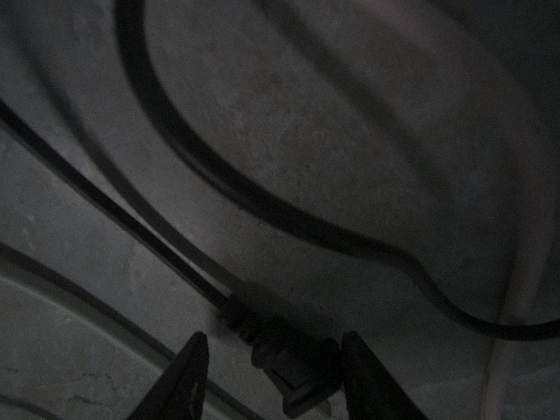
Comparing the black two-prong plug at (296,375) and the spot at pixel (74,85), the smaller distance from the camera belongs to the spot at pixel (74,85).
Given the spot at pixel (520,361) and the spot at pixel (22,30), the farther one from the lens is the spot at pixel (520,361).
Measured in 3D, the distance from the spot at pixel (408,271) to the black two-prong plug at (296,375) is 2.1 inches.
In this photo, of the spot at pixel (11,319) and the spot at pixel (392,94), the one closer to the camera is the spot at pixel (392,94).
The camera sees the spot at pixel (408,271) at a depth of 3.6 inches.
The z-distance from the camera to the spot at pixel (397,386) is 2.7 inches.
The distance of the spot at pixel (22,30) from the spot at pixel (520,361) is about 8.2 inches.
